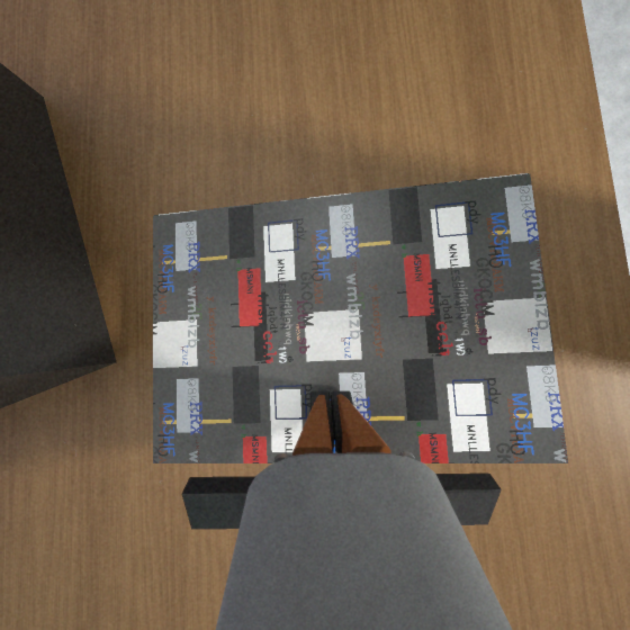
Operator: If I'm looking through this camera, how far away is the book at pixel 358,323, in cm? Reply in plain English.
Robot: Looks like 12.8 cm.
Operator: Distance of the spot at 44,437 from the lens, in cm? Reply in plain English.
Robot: It's 16.3 cm away.
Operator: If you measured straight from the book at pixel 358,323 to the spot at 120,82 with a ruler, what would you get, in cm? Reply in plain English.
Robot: 24.0 cm or so.
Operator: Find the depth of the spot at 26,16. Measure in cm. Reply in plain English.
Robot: Depth: 19.3 cm.
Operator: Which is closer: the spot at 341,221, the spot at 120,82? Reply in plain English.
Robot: The nearer one is the spot at 341,221.
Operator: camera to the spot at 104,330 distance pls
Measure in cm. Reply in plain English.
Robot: Depth: 16.1 cm.
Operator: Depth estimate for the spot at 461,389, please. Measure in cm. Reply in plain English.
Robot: 12.0 cm from the camera.
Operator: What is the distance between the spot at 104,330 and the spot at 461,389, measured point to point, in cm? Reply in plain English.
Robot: They're about 21.2 cm apart.
